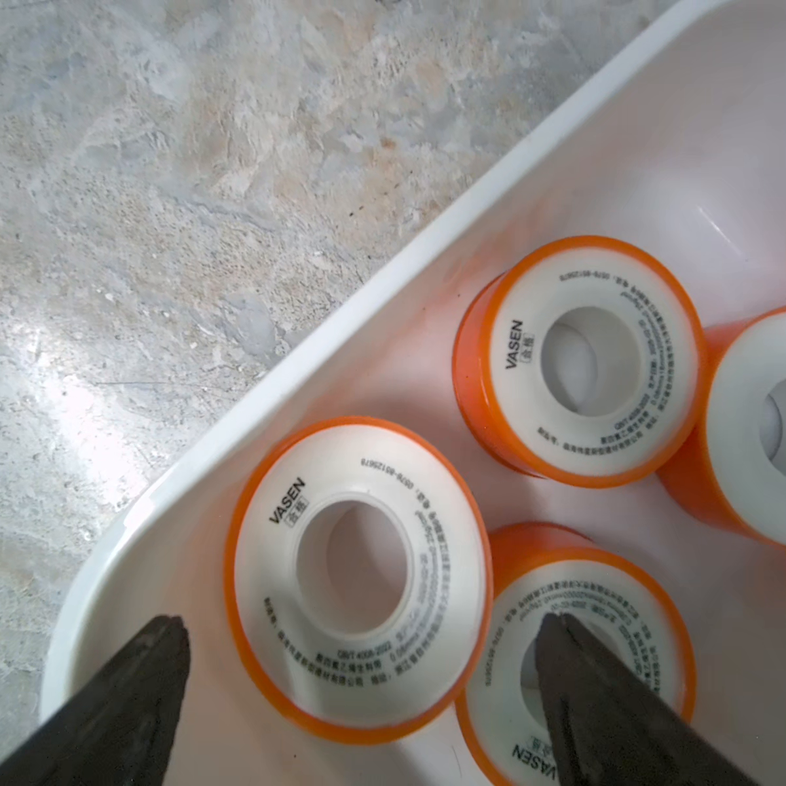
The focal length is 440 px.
(1) The white storage box at (766, 145) sideways from the fingers: how far? No need to be exact. Answer in a sentence.
Solution: In the left-right direction, the white storage box at (766, 145) is displaced from the claw by 12 cm to the right.
(2) How far in front of the tool tip does the white storage box at (766, 145) sit along the gripper's axis, ignoring sideways offset? No need to be exact. Answer in a sentence.
Solution: Measured along the approach axis, the fingertips are short of the white storage box at (766, 145) by 9 cm.
(3) In the direction the fingers point, how far is the orange-rimmed white-faced spool at (368, 525) ahead of the jaws? No need to be exact. Answer in a sentence.
Solution: To be level with the orange-rimmed white-faced spool at (368, 525), the gripper must still advance 5 cm.
(4) Please check if the fingers are aligned to the orange-rimmed sealing tape at (591, 287) within 4 cm. True or false?
Solution: false
(5) How deep is the orange-rimmed sealing tape at (591, 287) relative to the fingertips, in the gripper's pointing direction? No need to be exact. Answer in a sentence.
Solution: To be level with the orange-rimmed sealing tape at (591, 287), the gripper must still advance 7 cm.
(6) camera view, up or down, to get the fingers pointed at the white storage box at (766, 145)
Answer in a sentence.
Solution: For pointing at the white storage box at (766, 145), the required shift in the wrist image is up.
